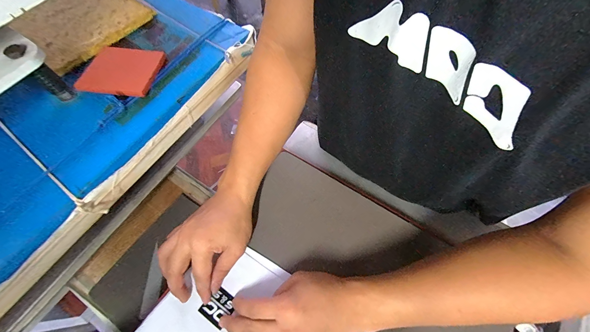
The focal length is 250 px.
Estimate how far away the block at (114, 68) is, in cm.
33.3
